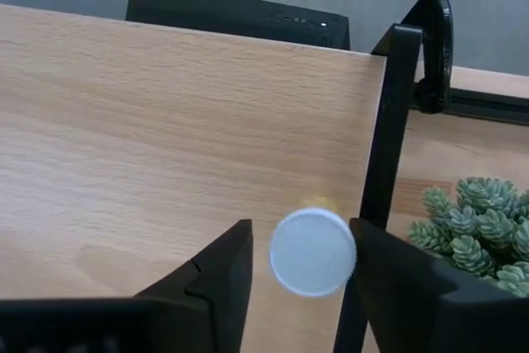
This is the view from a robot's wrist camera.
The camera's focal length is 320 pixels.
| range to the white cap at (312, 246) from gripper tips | 20 millimetres |
